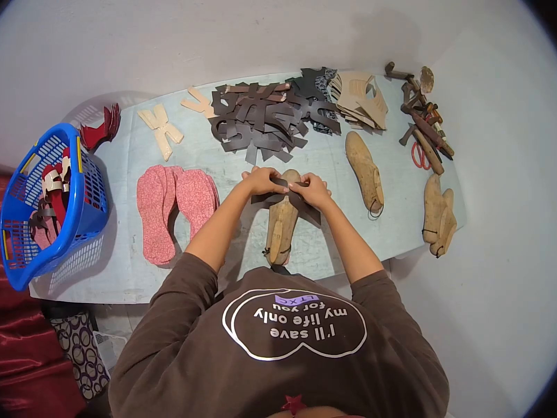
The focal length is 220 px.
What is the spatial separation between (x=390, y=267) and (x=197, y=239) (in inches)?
55.57

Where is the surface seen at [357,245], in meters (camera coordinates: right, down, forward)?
(0.154, 0.070, 0.393)

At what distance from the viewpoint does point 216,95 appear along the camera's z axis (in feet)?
2.041

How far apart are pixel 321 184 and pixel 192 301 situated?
39.2 cm

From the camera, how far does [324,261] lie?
57.0 cm

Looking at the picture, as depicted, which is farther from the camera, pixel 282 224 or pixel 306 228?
pixel 306 228

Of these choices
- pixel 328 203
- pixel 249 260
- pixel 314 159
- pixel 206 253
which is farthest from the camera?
pixel 314 159

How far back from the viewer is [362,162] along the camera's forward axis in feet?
1.877

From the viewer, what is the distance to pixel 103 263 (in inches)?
19.71

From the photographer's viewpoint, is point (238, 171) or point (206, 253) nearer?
point (206, 253)

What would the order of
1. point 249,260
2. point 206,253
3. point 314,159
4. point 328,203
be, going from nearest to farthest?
point 206,253 < point 328,203 < point 249,260 < point 314,159

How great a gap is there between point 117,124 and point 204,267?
63.8cm

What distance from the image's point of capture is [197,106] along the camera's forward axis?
1.989 ft

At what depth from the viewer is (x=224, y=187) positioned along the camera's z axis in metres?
0.584

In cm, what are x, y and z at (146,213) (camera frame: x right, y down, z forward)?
(-34.5, 1.2, 48.6)

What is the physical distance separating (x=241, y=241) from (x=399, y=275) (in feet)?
3.831

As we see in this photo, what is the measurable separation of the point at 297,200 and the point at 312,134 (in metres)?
0.232

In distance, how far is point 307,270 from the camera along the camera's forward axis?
559 mm

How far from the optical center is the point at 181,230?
55.0 centimetres

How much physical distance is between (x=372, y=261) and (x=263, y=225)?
0.303 meters

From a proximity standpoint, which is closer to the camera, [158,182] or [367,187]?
[158,182]

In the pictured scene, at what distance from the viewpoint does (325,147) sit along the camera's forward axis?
2.045 feet

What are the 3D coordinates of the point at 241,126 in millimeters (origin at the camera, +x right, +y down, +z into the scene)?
(-108, -243, 595)
